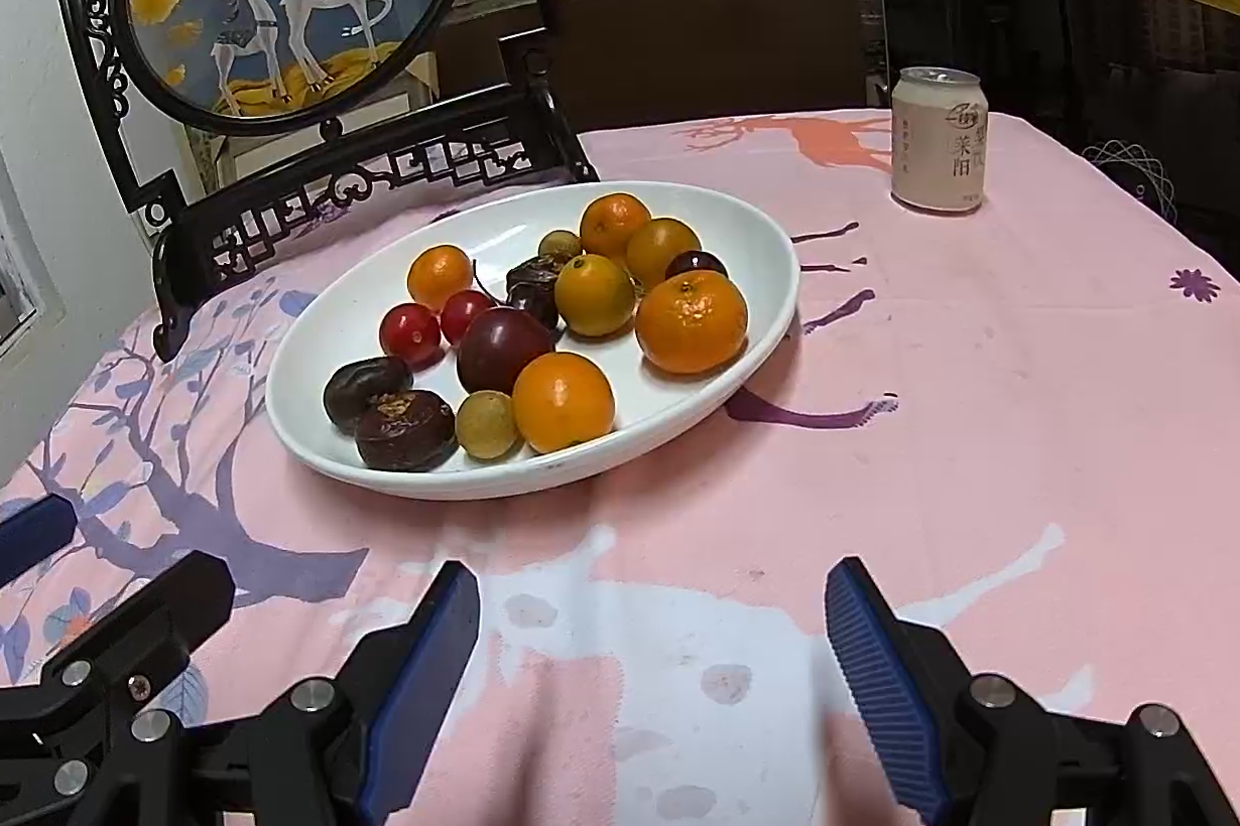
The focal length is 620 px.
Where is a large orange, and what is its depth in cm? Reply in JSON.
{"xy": [696, 314], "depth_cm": 20.6}
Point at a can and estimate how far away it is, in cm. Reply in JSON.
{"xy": [943, 114], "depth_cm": 31.8}
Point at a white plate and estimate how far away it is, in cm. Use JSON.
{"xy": [338, 328], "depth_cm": 30.8}
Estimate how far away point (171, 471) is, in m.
0.268
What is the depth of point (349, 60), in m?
0.388
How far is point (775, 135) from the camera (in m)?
0.511
